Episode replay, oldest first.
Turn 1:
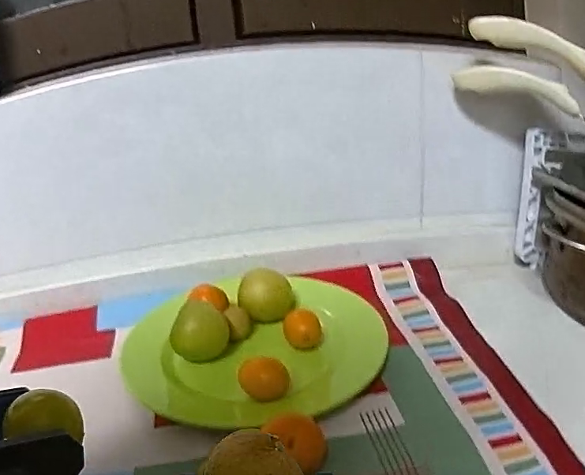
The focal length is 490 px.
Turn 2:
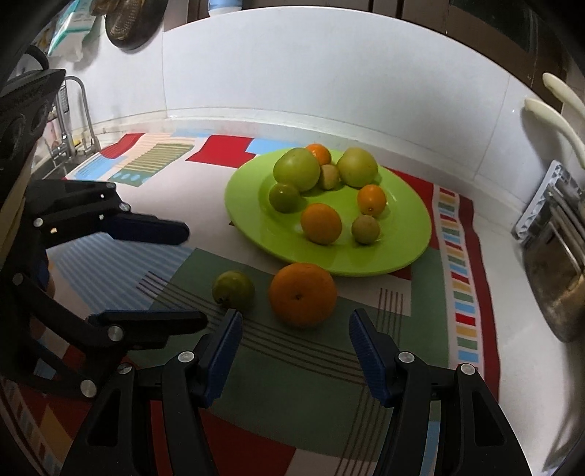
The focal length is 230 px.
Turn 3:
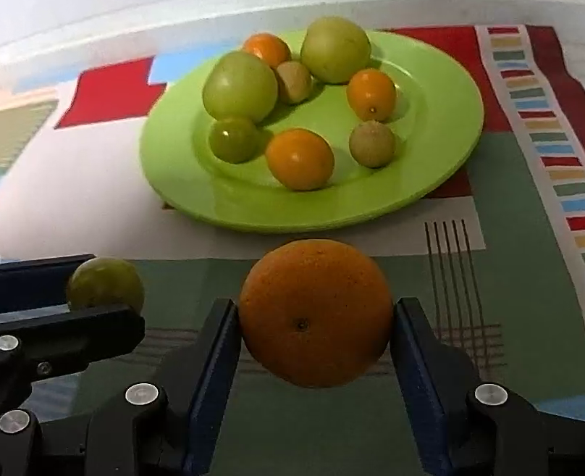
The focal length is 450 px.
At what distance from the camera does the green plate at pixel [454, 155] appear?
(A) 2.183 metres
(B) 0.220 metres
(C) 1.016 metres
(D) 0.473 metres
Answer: (B)
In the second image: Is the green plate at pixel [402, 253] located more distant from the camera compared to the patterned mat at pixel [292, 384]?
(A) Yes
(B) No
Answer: (A)
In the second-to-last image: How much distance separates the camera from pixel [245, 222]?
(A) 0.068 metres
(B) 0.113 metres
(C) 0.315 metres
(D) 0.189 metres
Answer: (D)
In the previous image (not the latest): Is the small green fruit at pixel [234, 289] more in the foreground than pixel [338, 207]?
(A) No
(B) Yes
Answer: (B)
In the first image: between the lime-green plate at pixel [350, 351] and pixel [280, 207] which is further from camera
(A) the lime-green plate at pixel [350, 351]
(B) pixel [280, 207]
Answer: (B)
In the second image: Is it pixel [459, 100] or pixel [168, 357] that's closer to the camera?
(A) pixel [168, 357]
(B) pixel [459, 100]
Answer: (A)
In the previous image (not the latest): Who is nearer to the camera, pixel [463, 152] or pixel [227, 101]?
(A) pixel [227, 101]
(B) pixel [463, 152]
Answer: (B)
